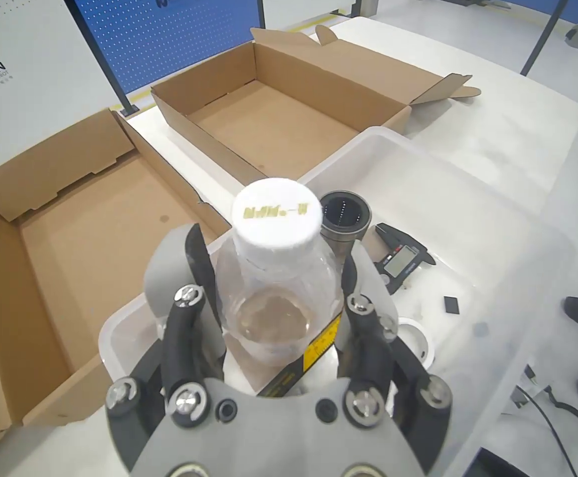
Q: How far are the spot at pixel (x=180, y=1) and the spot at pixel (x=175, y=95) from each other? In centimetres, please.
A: 212.6 cm
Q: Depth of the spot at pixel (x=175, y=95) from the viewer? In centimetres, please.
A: 38.0 cm
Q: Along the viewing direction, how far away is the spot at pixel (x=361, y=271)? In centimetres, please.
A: 11.0 cm
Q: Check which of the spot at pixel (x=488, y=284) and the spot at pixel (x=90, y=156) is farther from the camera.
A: the spot at pixel (x=90, y=156)
